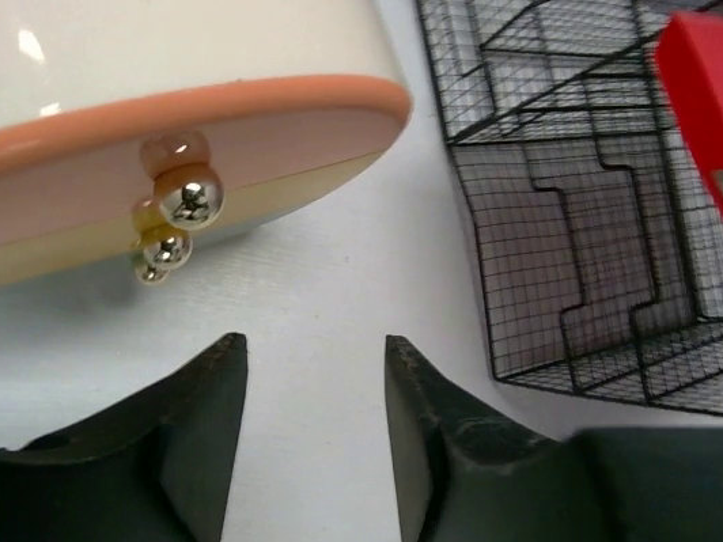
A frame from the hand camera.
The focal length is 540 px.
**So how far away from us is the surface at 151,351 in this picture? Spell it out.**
Thirty-five centimetres

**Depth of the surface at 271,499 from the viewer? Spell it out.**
Thirty-eight centimetres

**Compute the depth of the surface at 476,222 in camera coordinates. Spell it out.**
Forty-eight centimetres

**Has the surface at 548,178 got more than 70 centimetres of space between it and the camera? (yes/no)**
No

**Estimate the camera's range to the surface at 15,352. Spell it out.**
Thirty-two centimetres

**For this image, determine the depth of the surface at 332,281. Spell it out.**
Forty-two centimetres

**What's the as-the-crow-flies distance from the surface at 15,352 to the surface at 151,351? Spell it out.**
Eight centimetres

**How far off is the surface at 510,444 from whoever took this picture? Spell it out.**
Seven centimetres

